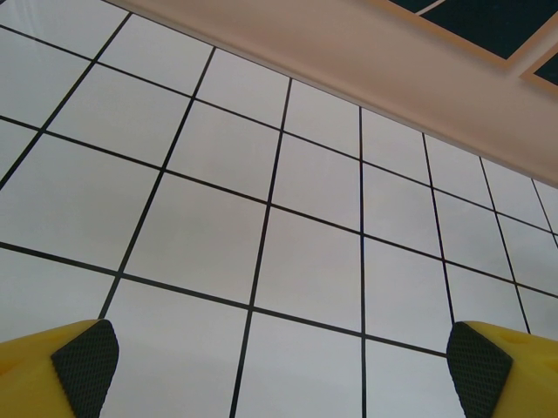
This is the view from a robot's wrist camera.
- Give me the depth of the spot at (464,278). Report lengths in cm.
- 36.5 centimeters
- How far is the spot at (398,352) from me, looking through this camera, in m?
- 0.292 meters
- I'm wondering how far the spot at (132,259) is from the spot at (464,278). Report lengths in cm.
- 32.7 centimeters
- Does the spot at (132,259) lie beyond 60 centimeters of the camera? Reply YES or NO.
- NO
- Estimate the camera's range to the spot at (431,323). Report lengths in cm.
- 31.9 centimeters
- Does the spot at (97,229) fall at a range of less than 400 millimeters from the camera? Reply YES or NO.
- YES
